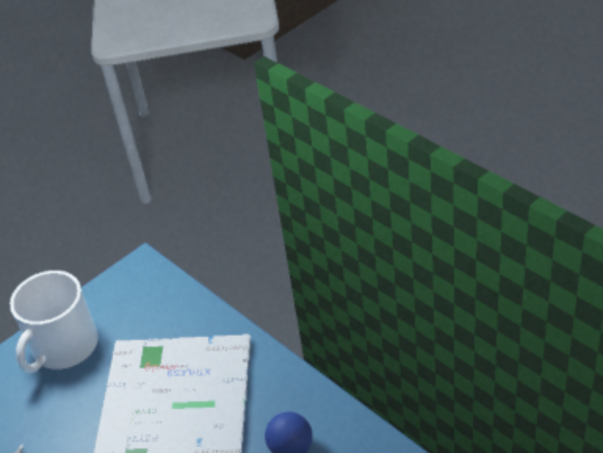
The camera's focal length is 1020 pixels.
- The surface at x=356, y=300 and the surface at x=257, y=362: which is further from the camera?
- The surface at x=356, y=300.
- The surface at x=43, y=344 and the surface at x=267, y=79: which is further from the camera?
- The surface at x=267, y=79.
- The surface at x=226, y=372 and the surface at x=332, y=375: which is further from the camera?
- The surface at x=332, y=375.
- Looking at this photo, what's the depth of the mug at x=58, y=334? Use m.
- About 1.22 meters.
